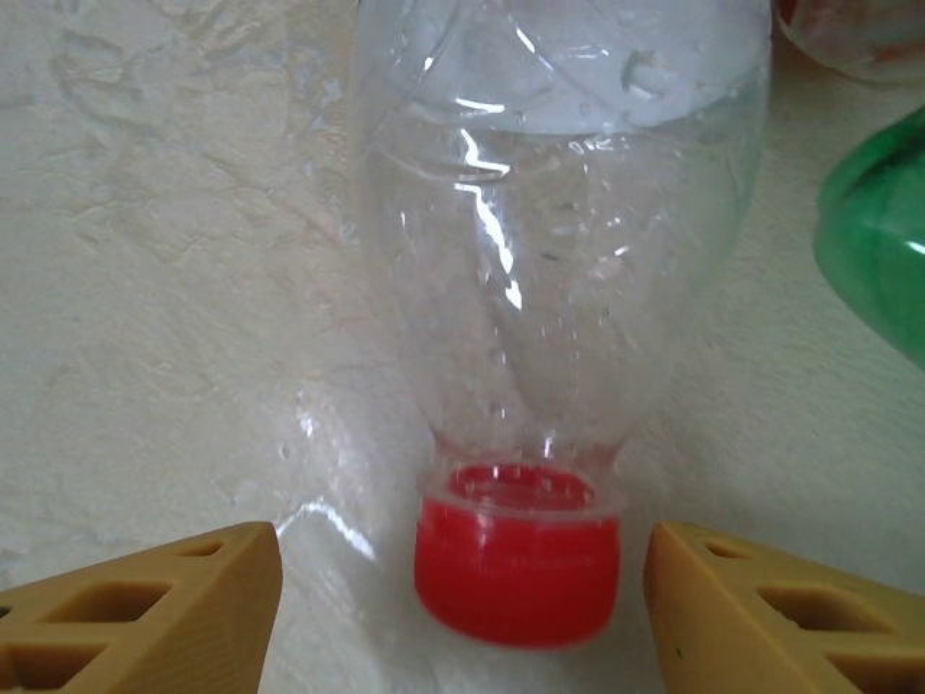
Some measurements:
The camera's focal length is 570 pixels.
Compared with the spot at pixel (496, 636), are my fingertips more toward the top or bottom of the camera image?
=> top
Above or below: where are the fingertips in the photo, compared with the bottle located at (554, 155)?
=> below
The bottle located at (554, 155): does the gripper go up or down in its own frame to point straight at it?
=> up
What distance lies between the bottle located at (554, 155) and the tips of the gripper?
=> 7.7 cm
